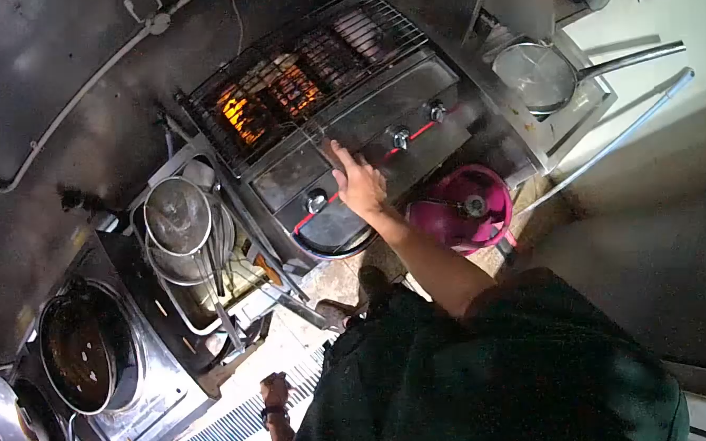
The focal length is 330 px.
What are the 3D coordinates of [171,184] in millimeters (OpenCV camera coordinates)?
(-452, -92, 713)

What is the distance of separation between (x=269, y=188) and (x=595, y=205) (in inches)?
60.62

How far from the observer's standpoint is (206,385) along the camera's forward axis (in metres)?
0.711

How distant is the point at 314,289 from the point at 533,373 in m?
1.144

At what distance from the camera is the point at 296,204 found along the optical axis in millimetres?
684

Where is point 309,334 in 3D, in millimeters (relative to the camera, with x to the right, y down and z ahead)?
(-200, 512, 1395)

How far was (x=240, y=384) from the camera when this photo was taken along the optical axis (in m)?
1.374

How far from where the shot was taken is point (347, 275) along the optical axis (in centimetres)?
144.0

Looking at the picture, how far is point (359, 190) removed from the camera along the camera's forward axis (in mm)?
573

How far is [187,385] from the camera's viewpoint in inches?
26.41

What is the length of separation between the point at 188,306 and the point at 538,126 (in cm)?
104.0

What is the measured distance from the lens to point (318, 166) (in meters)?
0.672

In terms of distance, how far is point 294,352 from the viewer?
54.71 inches

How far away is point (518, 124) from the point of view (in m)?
0.753

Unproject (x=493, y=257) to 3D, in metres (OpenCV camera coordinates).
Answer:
(0.672, 0.173, 1.448)
